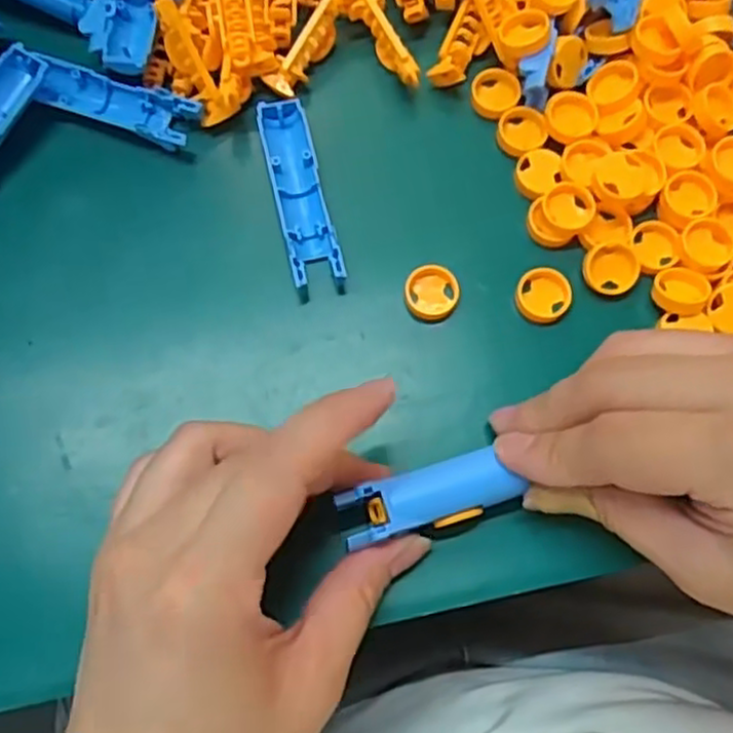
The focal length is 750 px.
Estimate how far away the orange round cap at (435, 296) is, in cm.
27.7
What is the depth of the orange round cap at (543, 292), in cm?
27.7
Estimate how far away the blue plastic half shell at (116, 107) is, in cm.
29.1
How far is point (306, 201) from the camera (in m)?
0.279
